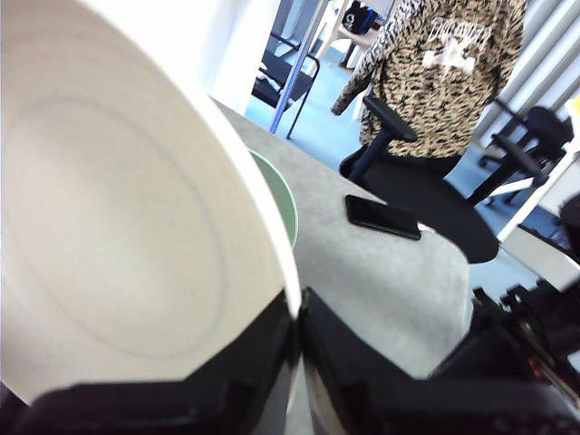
The phone at (383, 217) or the yellow plate at (119, 244): which one is farther away from the camera? -> phone
Give the depth of the office chair at (426, 196) relative to the camera. Give it in cm. Number only. -> 157.1
How far away does the point at (369, 151) sit from the point where this was shot? Give it in cm. Number only. -> 141.5
From this vantage point, how far off is the point at (490, 96)? Give it in cm. Number only. -> 168.5
Where along the depth axis is the point at (353, 247), counting from the camera? Give it in cm. Number only. -> 75.2
Range to the point at (403, 179)? Give it in cm. Number only. -> 159.8
